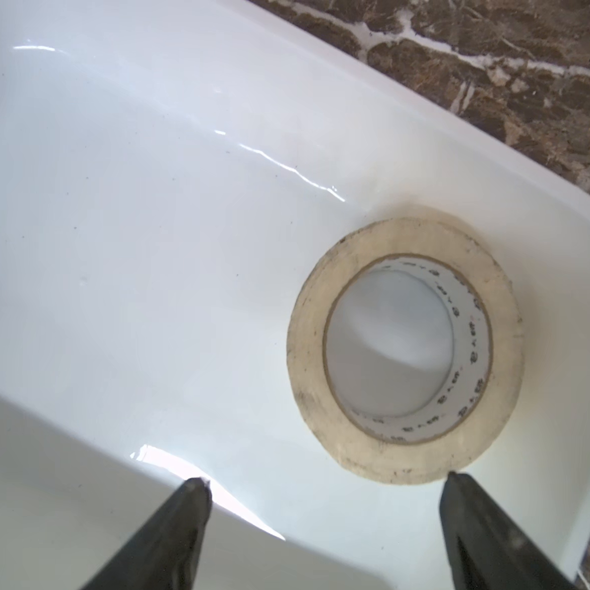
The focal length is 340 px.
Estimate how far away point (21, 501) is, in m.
0.172
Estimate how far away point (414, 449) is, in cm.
15.1
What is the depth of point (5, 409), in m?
0.180
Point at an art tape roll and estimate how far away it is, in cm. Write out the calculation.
Position in the image: (404, 450)
Opposite edges: (287, 351), (522, 351)
Span in pixels = 522 - 287 = 235 px
Real span ~ 10.8 cm
Distance from the camera = focal length * real span / span in pixels = 340 * 10.8 / 235 = 15.6 cm
